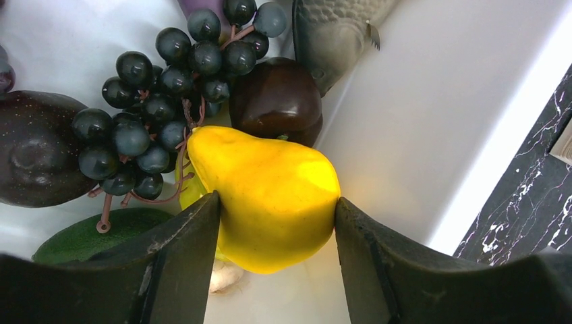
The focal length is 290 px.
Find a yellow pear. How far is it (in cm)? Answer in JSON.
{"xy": [272, 178], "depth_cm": 13.1}
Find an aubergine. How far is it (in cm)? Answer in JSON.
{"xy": [44, 181], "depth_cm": 14.2}
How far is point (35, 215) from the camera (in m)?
0.20
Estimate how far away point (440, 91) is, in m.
0.13
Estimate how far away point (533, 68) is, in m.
0.10
